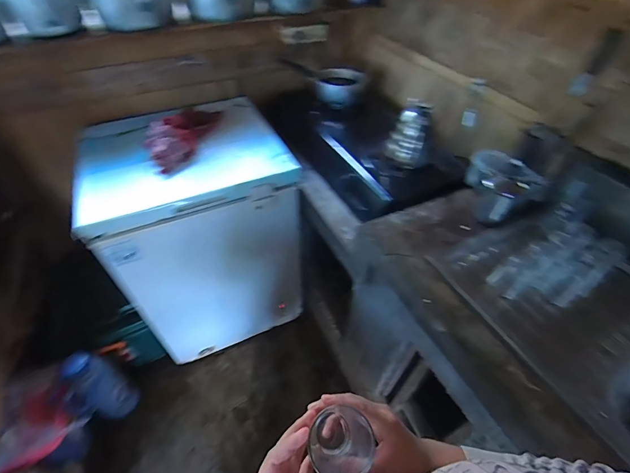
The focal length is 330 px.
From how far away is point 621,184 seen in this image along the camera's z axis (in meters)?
0.704

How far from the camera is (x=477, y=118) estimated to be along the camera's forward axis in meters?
0.925

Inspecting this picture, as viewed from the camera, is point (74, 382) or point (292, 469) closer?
point (292, 469)

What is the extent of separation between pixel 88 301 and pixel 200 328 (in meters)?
0.493

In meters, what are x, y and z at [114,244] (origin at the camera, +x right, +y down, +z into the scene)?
(-0.519, 0.020, 0.848)

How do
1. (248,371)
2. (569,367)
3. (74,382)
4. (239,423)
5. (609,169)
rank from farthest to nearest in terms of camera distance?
(248,371), (239,423), (74,382), (609,169), (569,367)

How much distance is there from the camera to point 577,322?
606mm

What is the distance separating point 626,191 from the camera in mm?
689

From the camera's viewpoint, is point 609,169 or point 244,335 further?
point 244,335

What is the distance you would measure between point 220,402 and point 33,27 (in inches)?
52.72

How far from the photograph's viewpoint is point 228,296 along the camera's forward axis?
1.298m

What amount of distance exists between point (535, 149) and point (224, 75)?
1.024 m

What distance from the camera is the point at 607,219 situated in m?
0.708

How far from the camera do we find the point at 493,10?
877 millimetres

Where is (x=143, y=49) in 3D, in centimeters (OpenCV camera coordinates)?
(-55.6, -60.4, 106.0)

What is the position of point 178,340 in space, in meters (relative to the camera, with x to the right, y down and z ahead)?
(-0.532, 0.405, 1.273)

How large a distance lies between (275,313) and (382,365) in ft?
1.835

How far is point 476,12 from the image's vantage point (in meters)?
0.941

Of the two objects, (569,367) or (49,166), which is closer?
(569,367)

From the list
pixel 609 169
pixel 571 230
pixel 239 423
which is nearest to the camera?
pixel 571 230

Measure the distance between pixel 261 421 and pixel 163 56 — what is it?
4.394ft

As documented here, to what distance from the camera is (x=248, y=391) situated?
4.337ft

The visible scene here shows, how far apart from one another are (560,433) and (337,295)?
3.214 ft
